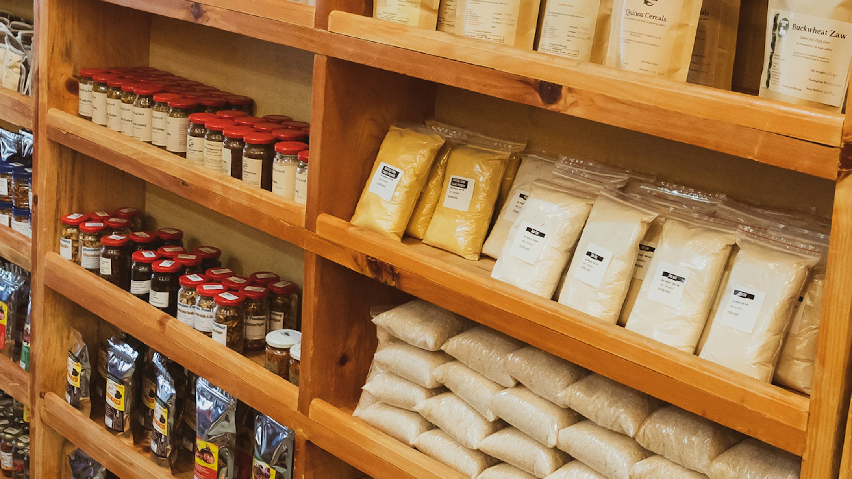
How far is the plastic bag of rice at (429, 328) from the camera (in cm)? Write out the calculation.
Opposite edges: (373, 321), (473, 322)
True span ≈ 16.8 cm
Span in pixels = √((473 − 373)² + (322 − 321)²) = 100 px
Focal length ≈ 1130 px
Depth = focal length × true span ÷ span in pixels = 1130 × 16.8 ÷ 100 = 189.8 cm
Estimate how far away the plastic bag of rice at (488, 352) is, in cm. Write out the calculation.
Opposite edges: (443, 345), (515, 384)
True span ≈ 13.1 cm
Span in pixels = √((515 − 443)² + (384 − 345)²) = 82 px
Depth = focal length × true span ÷ span in pixels = 1130 × 13.1 ÷ 82 = 180.5 cm
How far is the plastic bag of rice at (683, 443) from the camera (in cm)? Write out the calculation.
Opposite edges: (636, 437), (744, 437)
True span ≈ 15.2 cm
Span in pixels = 744 − 636 = 108 px
Depth = focal length × true span ÷ span in pixels = 1130 × 15.2 ÷ 108 = 159.0 cm
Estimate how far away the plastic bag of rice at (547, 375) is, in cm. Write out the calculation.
Opposite edges: (504, 361), (589, 371)
True span ≈ 13.2 cm
Span in pixels = √((589 − 504)² + (371 − 361)²) = 86 px
Depth = focal length × true span ÷ span in pixels = 1130 × 13.2 ÷ 86 = 173.4 cm
